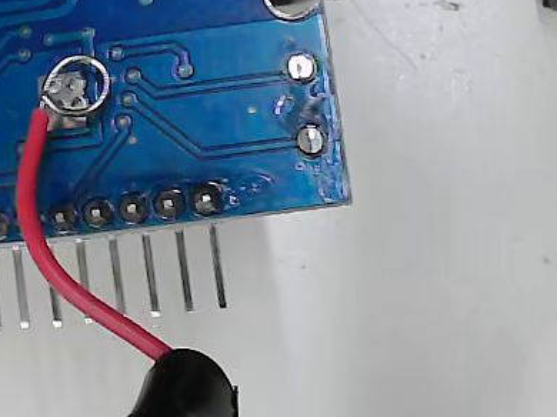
I want to know how far the spot at (484, 273) is from the camera. Measure in cm. Round it.
22 cm
Is the spot at (283, 7) further away from the camera than the spot at (497, 382)?
no
Find out if the spot at (216, 327) is farther than 50 cm from the camera
no
Is the spot at (527, 76) more than 9.5 cm from where the picture was taken?
yes
The spot at (294, 173) is how far from the camera (cm)? Round it.
14 cm
If I'm looking through this camera, how far away is the spot at (503, 309) (cm)? Round it.
22 cm
